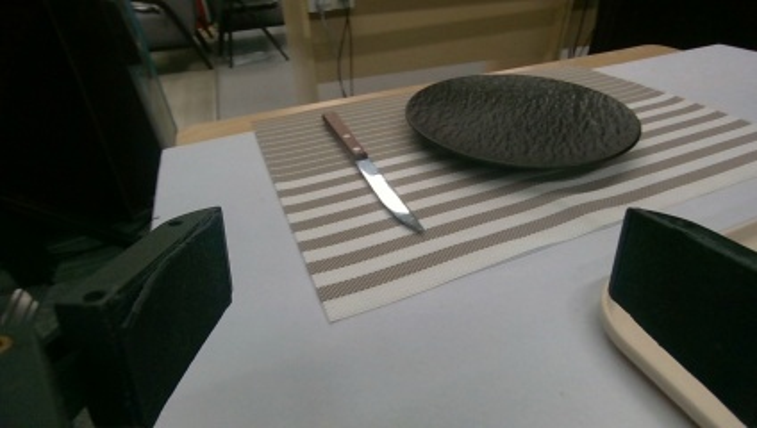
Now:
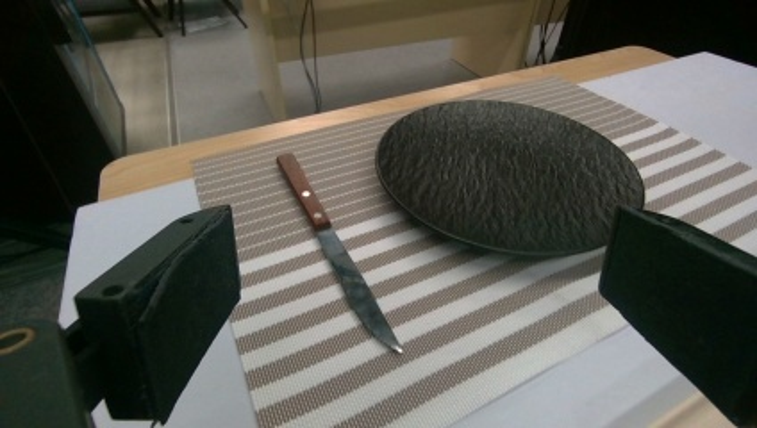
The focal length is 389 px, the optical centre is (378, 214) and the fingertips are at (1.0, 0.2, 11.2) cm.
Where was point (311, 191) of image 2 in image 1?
[351, 134]
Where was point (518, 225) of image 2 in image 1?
[527, 155]
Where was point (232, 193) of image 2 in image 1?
[287, 139]
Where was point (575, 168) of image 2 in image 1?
[582, 120]
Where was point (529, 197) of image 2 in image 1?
[539, 139]
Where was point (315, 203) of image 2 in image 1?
[354, 141]
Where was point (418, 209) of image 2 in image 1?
[441, 142]
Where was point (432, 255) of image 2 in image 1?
[453, 177]
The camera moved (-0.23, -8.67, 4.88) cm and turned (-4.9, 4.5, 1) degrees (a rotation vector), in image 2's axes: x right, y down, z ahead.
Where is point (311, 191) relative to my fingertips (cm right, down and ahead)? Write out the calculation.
In image 1: (351, 134)
Lens distortion: small
With the camera's turn undone = (351, 134) rotated by (4.9, -4.5, -1) degrees = (317, 98)
Disparity in y = 98 - 191 = -93 px
Pixels from centre = 98 - 214 = -116 px
Depth = (focal length · move down - pixels from centre · move ahead) / disparity = (389 · (-8.67) - (-116) · 4.88) / (-93) = (-3372.63 - (-566.08)) / (-93) = -2806.55 / (-93) = 30.2 cm
Right of the camera = (x - centre x) · depth / focal length = (311 - 378) · 30.2 / 389 = -5.2 cm
Down from the camera = (y - centre y) · depth / focal length = (191 - 214) · 30.2 / 389 = -1.8 cm
Offset = (right, down, depth) - fingertips = (-5.2, -1.8, 30.2) - (1.0, 0.2, 11.2) = (-6.2, -2.0, 19.0) cm
Between the fingers? no
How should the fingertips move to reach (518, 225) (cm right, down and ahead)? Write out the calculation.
In image 1: (527, 155)
Lens distortion: small
With the camera's turn undone = (527, 155) rotated by (4.9, -4.5, -1) degrees = (494, 120)
Disparity in y = 120 - 225 = -105 px
Pixels from centre = 120 - 214 = -94 px
Depth = (focal length · move down - pixels from centre · move ahead) / disparity = (389 · (-8.67) - (-94) · 4.88) / (-105) = (-3372.63 - (-458.72)) / (-105) = -2913.91 / (-105) = 27.8 cm
Right of the camera = (x - centre x) · depth / focal length = (518 - 378) · 27.8 / 389 = 10.0 cm
Down from the camera = (y - centre y) · depth / focal length = (225 - 214) · 27.8 / 389 = 0.8 cm
Offset = (right, down, depth) - fingertips = (10.0, 0.8, 27.8) - (1.0, 0.2, 11.2) = (9.0, 0.6, 16.6) cm
Between the fingers? no
